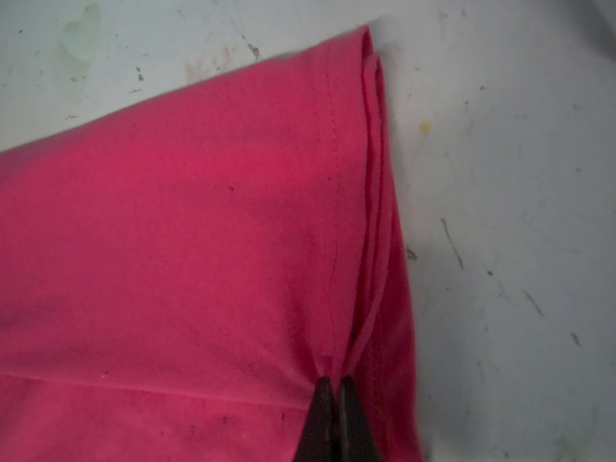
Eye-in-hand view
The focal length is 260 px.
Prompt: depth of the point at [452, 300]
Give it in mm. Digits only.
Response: 90

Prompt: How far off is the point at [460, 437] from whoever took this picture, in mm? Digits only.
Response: 85

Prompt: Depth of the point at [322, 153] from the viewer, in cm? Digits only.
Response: 10.6

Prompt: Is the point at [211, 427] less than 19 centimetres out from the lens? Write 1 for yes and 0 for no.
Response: 1

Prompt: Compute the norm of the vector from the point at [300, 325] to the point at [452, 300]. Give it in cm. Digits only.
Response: 6.0

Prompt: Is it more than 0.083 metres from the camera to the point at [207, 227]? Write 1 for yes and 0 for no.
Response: 1

